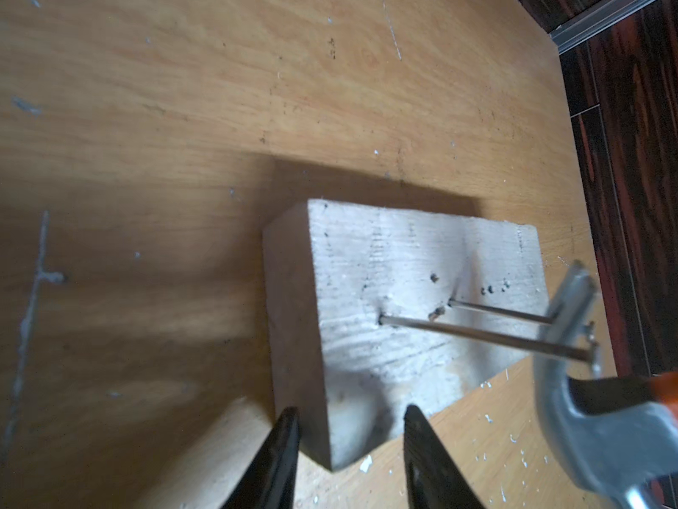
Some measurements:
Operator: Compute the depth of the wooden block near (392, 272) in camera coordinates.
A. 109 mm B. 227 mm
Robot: A.
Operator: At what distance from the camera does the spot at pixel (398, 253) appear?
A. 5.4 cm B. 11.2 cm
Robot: B.
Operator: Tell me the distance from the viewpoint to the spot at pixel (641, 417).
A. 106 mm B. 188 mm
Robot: A.
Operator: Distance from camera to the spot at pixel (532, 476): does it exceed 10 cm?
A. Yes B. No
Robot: A.
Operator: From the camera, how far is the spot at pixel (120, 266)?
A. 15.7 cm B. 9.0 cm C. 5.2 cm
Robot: B.
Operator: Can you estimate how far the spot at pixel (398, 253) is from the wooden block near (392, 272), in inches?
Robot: 0.3 in
